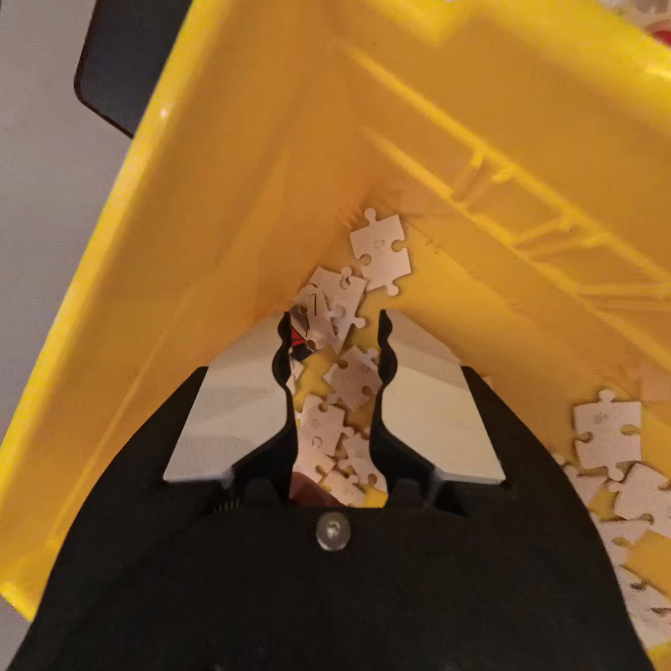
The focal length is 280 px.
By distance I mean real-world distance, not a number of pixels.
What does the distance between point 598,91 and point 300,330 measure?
0.432 ft

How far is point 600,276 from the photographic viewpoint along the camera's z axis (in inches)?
2.76

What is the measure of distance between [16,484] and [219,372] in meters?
0.06

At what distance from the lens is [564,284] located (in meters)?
0.08

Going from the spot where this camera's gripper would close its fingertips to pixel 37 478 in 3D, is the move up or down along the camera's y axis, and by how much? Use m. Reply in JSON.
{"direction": "down", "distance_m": 0.054}

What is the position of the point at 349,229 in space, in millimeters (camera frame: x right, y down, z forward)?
(7, -53, 140)

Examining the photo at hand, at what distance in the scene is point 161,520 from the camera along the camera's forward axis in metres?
0.05

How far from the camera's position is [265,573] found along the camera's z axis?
0.145ft

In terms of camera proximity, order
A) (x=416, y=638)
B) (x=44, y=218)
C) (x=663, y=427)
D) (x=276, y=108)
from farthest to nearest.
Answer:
(x=44, y=218), (x=663, y=427), (x=276, y=108), (x=416, y=638)

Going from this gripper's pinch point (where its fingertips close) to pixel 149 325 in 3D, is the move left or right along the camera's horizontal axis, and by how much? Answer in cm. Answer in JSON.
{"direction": "left", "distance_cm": 5.2}

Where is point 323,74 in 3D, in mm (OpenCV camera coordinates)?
(-3, -61, 66)

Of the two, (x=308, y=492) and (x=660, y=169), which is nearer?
(x=660, y=169)

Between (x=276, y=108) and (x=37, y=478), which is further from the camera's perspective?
(x=37, y=478)

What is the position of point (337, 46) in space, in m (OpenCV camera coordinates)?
(0.000, -0.064, 0.063)

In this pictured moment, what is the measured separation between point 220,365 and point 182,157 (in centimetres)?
5.9

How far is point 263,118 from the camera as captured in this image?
62 millimetres

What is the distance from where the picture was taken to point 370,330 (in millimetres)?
147

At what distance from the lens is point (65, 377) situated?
68mm

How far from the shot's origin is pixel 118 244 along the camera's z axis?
0.185 ft

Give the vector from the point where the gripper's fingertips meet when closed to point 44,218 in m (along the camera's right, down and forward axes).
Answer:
(-0.190, -0.066, 0.041)

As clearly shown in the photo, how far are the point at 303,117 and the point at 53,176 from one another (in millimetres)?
204

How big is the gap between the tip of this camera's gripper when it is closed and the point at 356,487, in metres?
0.10

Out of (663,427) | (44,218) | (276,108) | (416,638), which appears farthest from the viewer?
(44,218)

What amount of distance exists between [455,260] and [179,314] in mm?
117

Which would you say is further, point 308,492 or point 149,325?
point 308,492

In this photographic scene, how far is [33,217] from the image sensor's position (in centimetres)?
18.5

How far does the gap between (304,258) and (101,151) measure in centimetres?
14.9
